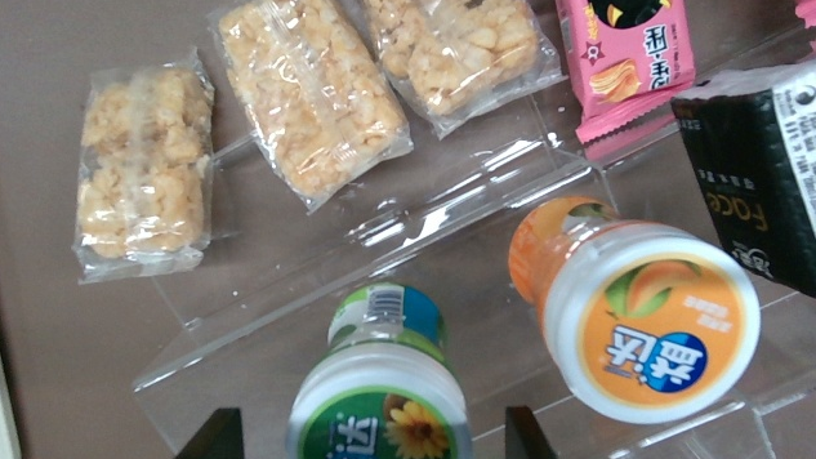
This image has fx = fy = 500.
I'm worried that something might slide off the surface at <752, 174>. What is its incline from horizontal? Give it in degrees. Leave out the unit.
85
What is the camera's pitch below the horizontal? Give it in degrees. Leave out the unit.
79
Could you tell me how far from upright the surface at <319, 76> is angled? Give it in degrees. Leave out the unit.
71
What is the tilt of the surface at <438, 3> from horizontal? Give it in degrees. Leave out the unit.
25
